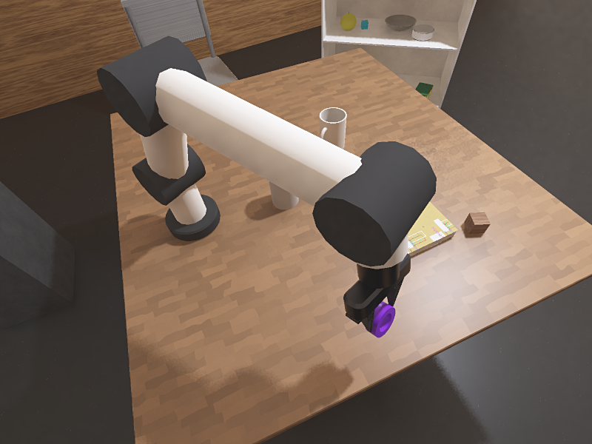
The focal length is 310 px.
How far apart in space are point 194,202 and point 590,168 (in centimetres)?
228.3

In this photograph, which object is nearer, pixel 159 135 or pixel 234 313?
pixel 159 135

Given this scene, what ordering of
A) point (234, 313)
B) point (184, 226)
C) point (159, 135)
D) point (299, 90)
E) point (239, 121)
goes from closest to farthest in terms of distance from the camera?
point (239, 121), point (159, 135), point (234, 313), point (184, 226), point (299, 90)

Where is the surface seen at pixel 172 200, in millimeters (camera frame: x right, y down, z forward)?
(-273, -47, 697)

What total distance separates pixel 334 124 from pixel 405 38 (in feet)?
2.579

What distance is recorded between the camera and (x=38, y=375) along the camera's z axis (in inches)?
52.14

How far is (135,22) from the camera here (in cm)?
171.1

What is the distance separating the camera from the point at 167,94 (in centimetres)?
40.9

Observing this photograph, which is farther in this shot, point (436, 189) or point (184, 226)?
point (436, 189)

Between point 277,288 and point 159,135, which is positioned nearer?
point 159,135

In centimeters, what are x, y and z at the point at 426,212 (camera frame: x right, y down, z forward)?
(31.4, -2.2, 75.5)

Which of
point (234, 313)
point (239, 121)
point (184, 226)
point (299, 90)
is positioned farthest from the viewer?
point (299, 90)

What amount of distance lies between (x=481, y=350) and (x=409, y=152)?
127.1 cm

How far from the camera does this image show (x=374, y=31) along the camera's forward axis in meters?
1.397

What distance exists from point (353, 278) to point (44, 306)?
60.10 inches

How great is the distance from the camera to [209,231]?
2.546 feet

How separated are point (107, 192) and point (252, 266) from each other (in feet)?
5.552

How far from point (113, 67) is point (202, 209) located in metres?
0.399

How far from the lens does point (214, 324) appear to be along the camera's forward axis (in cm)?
64.3

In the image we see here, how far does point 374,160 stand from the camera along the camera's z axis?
345mm

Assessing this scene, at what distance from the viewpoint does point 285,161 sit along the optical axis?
1.188 feet

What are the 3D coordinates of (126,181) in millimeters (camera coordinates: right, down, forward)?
(-497, -119, 924)

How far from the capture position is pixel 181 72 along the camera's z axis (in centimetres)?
42.4
